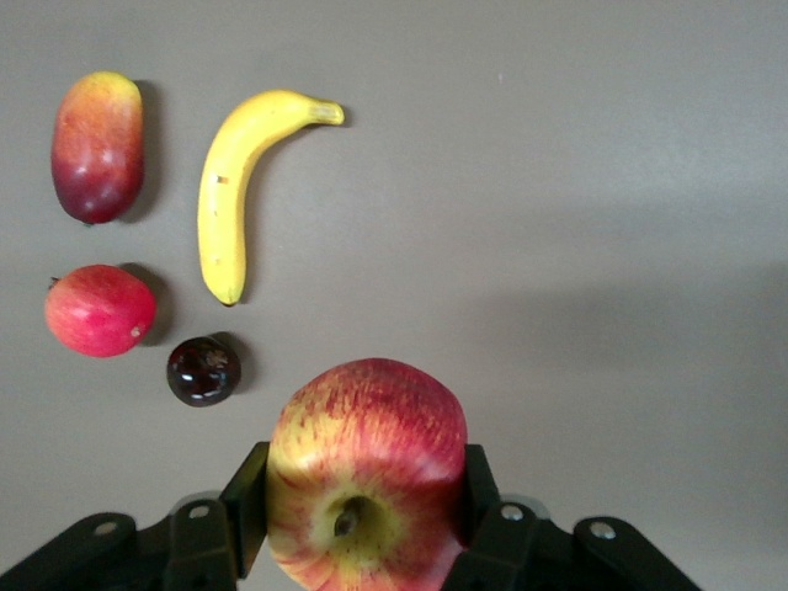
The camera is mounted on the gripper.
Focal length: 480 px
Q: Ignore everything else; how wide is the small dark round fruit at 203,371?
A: Roughly 5.9 centimetres.
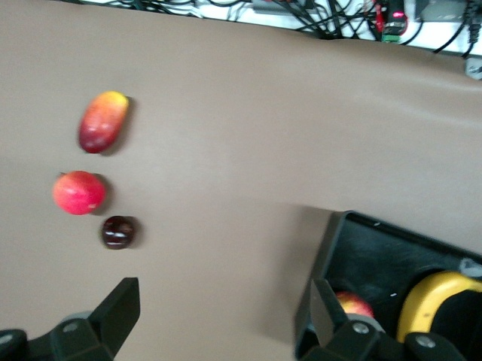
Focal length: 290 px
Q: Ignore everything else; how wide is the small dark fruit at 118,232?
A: Roughly 5.6 centimetres.
